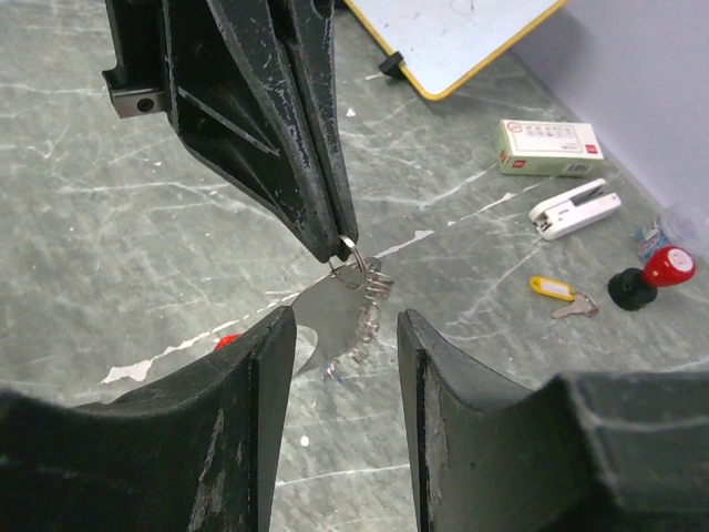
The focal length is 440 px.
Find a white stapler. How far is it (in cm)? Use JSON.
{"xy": [574, 210], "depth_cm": 45.9}
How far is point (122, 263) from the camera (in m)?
0.389
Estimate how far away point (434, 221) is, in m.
0.461
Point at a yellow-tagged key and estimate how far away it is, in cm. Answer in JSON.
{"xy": [547, 287], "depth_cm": 43.8}
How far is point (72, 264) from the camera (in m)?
0.382
